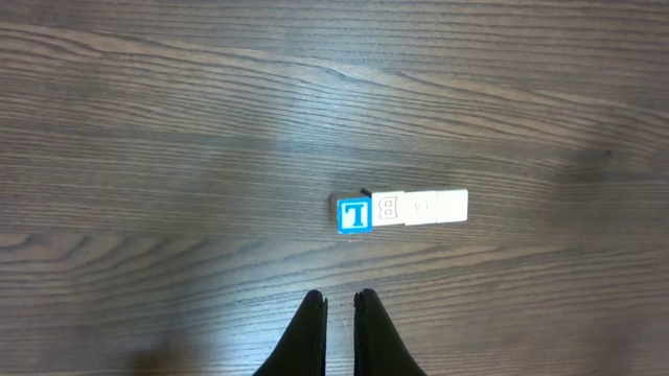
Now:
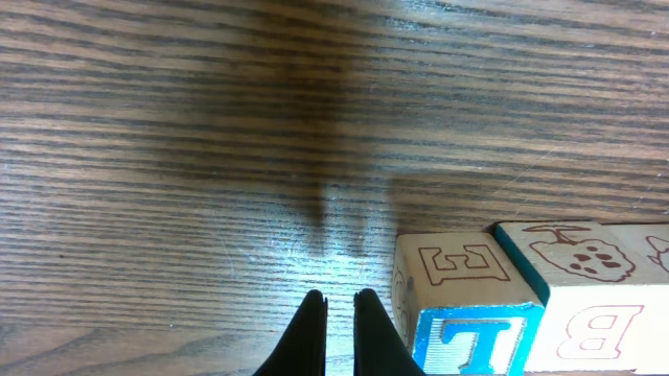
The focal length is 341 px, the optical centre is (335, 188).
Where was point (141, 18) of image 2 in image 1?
[251, 124]
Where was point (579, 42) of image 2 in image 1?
[367, 133]
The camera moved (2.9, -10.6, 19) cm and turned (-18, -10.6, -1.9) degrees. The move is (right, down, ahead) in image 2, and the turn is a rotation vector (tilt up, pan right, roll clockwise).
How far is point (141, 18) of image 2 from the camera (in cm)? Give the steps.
Match in image 1: (251, 124)
Lens distortion: small
Without the rotation = (251, 124) rotated by (18, 10.6, 1.9) degrees = (314, 3)
Shift in x = 314 - 141 = 173 px
Pixels from centre = 314 - 335 = -21 px
Depth = (focal length * move right - pixels from centre * move ahead) / shift = (341 * 2.9 - (-21) * 19) / 173 = (988.9 - (-399)) / 173 = 1387.9 / 173 = 8.0 cm
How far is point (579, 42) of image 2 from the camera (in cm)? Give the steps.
Match in image 1: (367, 133)
Lens distortion: small
Without the rotation = (367, 133) rotated by (18, 10.6, 1.9) degrees = (445, 10)
Shift in x = 445 - 579 = -134 px
Pixels from centre = 445 - 335 = 110 px
Depth = (focal length * move right - pixels from centre * move ahead) / shift = (341 * 2.9 - 110 * 19) / (-134) = (988.9 - 2090) / (-134) = -1101.1 / (-134) = 8.2 cm
